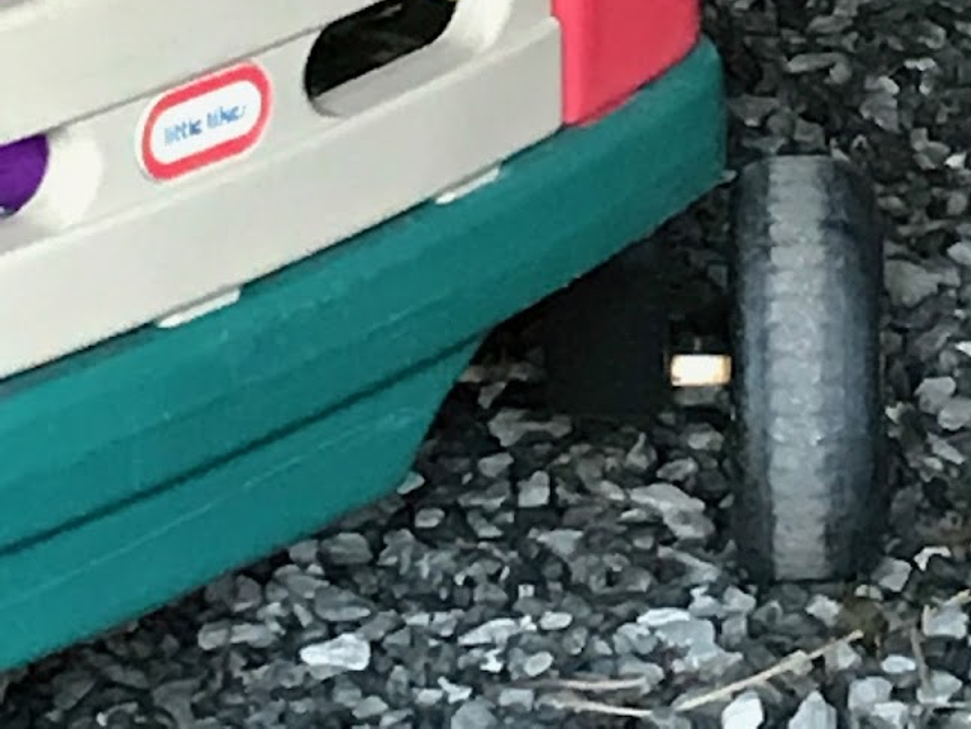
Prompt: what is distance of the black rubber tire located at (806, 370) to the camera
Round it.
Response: approx. 85 in

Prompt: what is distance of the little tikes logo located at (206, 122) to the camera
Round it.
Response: approx. 79 in

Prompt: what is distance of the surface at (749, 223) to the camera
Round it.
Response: approx. 87 in

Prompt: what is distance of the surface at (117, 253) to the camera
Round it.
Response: approx. 78 in

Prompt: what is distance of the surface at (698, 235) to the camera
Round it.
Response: approx. 98 in

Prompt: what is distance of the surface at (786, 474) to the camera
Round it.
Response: approx. 86 in

